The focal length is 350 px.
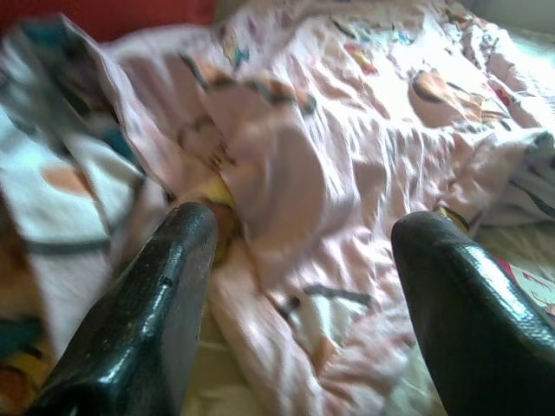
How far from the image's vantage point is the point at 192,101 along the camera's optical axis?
32.4 cm

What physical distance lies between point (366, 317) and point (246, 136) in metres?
0.169

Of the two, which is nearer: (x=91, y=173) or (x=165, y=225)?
(x=165, y=225)

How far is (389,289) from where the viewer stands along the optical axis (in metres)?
0.289

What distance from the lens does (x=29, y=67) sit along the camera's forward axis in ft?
0.785

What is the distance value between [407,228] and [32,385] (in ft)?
0.824

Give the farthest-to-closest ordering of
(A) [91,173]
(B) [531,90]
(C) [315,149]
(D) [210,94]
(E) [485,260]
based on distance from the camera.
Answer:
(B) [531,90]
(D) [210,94]
(C) [315,149]
(A) [91,173]
(E) [485,260]

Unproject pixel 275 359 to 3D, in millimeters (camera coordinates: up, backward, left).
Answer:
(-103, -241, 2)

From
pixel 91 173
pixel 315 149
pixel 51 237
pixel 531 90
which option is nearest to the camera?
pixel 51 237

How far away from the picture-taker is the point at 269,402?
234 millimetres

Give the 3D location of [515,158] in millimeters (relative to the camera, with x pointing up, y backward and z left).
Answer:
(51, -346, -237)

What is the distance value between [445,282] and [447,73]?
0.773 m

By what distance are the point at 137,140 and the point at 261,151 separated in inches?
3.92

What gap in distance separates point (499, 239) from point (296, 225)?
25.6cm

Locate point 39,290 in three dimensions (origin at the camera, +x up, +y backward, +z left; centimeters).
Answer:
(-4.6, -19.8, 13.6)

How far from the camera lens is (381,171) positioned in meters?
0.345

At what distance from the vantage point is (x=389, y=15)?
3.016 ft

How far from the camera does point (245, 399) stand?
24.6cm

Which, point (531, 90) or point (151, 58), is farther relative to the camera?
point (531, 90)

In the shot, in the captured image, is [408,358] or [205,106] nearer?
[408,358]

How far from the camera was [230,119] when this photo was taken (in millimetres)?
301

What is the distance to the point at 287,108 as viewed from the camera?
280mm

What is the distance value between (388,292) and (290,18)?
2.177 feet
